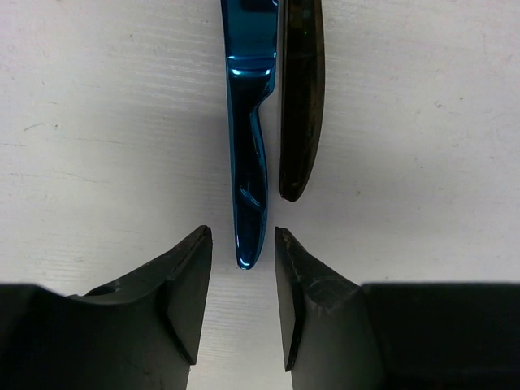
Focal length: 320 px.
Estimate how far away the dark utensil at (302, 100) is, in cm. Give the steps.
Real size ≈ 1.7 cm
Endpoints: (282, 100), (323, 101)
Size in the image = √((323 - 282)² + (101 - 100)²) = 41 px
Depth = focal length × real size / size in the image = 320 × 1.7 / 41 = 13.3 cm
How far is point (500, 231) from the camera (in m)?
0.171
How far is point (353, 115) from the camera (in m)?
0.135
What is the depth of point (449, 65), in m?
0.123
